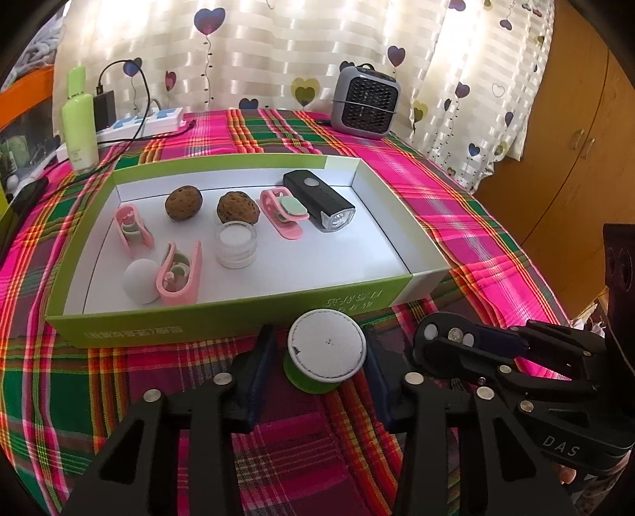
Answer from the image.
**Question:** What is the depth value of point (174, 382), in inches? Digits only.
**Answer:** 3.9

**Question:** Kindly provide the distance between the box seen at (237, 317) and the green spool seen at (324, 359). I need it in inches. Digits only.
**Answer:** 1.7

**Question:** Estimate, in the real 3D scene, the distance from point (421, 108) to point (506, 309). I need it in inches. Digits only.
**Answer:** 25.3

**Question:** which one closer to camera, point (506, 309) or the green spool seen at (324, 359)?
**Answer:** green spool seen at (324, 359)

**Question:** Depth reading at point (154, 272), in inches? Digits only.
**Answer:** 4.5

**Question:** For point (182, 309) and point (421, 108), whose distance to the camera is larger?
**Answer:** point (421, 108)

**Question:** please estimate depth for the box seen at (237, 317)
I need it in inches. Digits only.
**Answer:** 4.2

